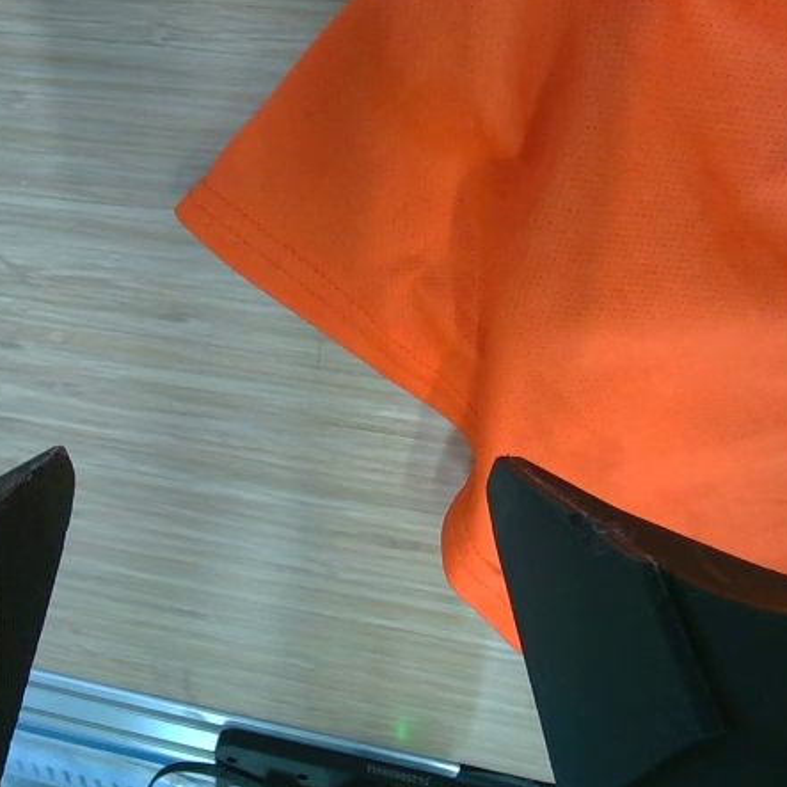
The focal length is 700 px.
> Side offset from my fingertips to the orange cloth at (555, 180)?
0.067 m to the right.
> Robot, how far forward along the gripper's pointing direction is the orange cloth at (555, 180) from your fingertips?
0.066 m.
